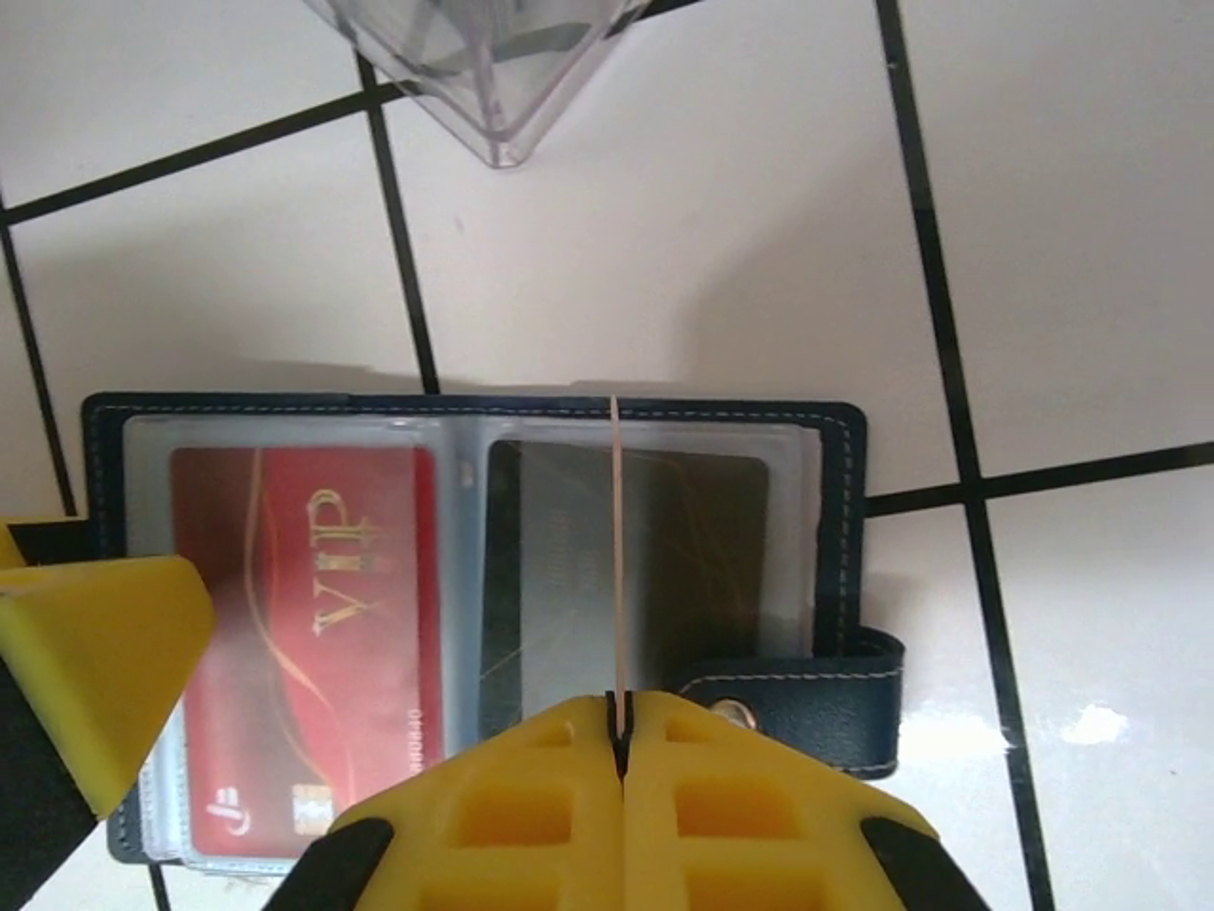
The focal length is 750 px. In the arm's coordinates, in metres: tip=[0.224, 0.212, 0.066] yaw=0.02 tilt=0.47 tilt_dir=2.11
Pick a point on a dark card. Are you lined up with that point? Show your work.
Dark card: at (655, 572)
Where the gripper would land: (684, 629)
Offset right in the picture ≈ -0.005 m
Offset up in the picture ≈ 0.011 m
Picture right, in the arm's axes = (cos(yaw), sin(yaw)) = (cos(0.02), sin(0.02)) = (1.000, 0.020)
Picture up, in the arm's axes = (-sin(yaw), cos(yaw)) = (-0.020, 1.000)
Move = offset right × picture right + offset up × picture up = -0.005 × (1.000, 0.020) + 0.011 × (-0.020, 1.000) = (-0.005, 0.011) m
New position = tip + move = (0.224, 0.212) + (-0.005, 0.011) = (0.219, 0.223) m
Length of the move = √((-0.005)² + 0.011²) = 0.012 m
Lined up (within 0.02 m)? 0.012 < 0.02, so yes
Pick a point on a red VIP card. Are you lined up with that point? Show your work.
Red VIP card: at (306, 648)
Where the gripper would land: (684, 629)
Offset right in the picture ≈ -0.076 m
Offset up in the picture ≈ -0.005 m
Picture right, in the arm's axes = (cos(yaw), sin(yaw)) = (cos(0.02), sin(0.02)) = (1.000, 0.020)
Picture up, in the arm's axes = (-sin(yaw), cos(yaw)) = (-0.020, 1.000)
Move = offset right × picture right + offset up × picture up = -0.076 × (1.000, 0.020) + (-0.005) × (-0.020, 1.000) = (-0.076, -0.007) m
New position = tip + move = (0.224, 0.212) + (-0.076, -0.007) = (0.148, 0.205) m
Length of the move = √((-0.076)² + (-0.007)²) = 0.076 m
Lined up (within 0.02 m)? 0.076 ≥ 0.02, so no
